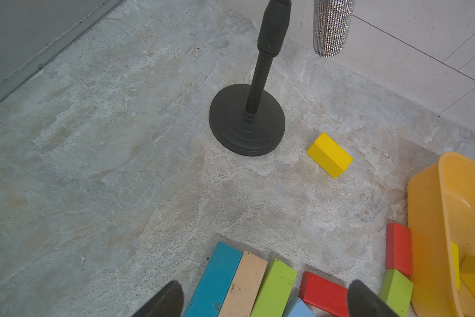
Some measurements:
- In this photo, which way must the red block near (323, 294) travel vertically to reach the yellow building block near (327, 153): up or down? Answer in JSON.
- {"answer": "up"}
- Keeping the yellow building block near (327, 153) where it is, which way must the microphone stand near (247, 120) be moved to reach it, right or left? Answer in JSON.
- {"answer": "right"}
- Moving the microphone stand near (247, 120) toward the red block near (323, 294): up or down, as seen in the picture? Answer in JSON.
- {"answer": "down"}
